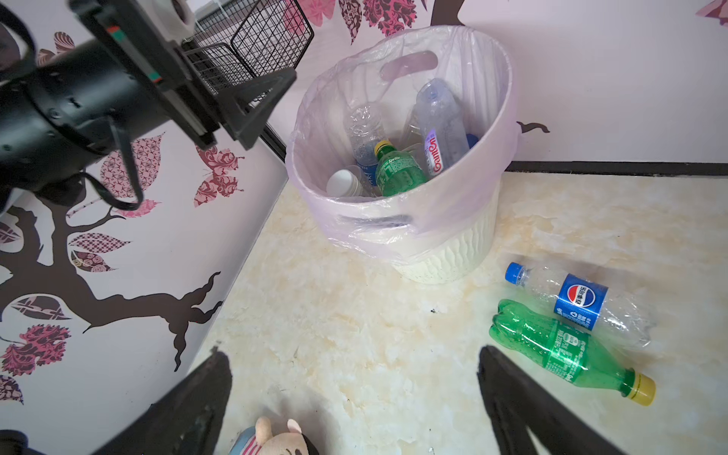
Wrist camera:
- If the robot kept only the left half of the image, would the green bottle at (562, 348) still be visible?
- no
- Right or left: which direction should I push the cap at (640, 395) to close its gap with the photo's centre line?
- left
